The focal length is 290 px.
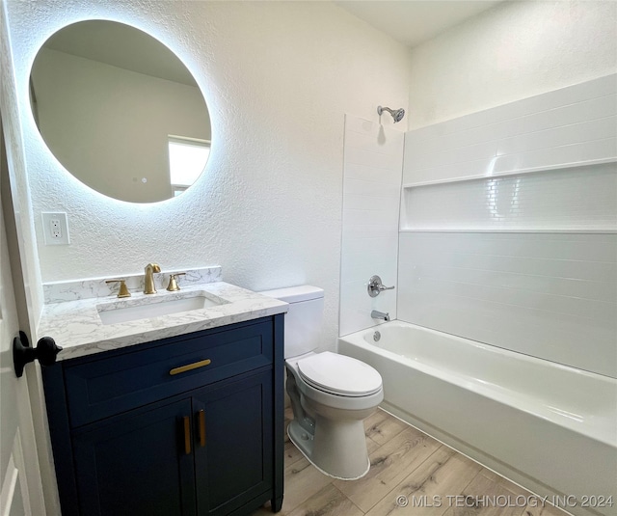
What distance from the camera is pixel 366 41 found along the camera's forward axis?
2074 mm

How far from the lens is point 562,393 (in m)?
1.72

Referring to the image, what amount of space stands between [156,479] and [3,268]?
2.61 feet

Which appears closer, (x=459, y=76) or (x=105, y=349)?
(x=105, y=349)

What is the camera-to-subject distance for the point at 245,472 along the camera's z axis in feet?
3.63

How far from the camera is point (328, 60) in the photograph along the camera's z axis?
189 centimetres

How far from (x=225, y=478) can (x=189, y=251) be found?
96cm

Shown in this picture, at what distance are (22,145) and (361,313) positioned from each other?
207 cm

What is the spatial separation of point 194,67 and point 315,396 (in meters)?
1.67

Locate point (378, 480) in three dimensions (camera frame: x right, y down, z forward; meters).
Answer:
(0.34, 1.07, 1.41)

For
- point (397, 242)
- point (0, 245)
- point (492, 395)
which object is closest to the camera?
point (0, 245)

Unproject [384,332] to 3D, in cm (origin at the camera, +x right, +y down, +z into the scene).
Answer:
(61, 60, 237)

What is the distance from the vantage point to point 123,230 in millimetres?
1282

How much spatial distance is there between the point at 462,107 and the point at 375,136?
2.10 ft

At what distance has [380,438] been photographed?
1.71 meters

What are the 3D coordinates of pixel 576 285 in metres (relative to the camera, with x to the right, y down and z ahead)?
(1.52, 0.15, 1.67)

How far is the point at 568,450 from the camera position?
1273 mm

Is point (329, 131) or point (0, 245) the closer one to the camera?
point (0, 245)

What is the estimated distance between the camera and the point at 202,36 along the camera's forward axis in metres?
1.40

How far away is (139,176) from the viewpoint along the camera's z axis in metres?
1.31

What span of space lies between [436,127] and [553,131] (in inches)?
28.9

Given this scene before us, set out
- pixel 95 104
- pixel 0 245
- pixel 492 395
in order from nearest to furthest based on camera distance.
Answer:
pixel 0 245, pixel 95 104, pixel 492 395

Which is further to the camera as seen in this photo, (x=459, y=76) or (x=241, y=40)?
(x=459, y=76)
